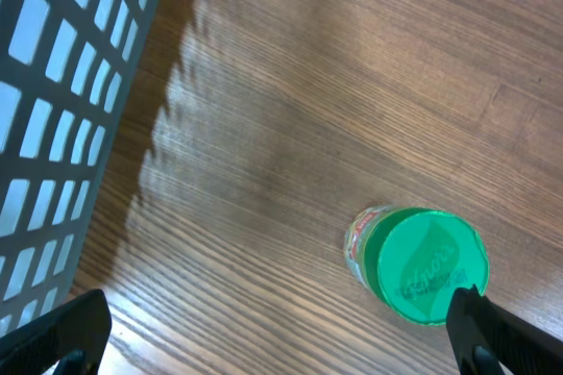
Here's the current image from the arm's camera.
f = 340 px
jaw tip to the green jar at (415, 251) distance: 12.4 cm
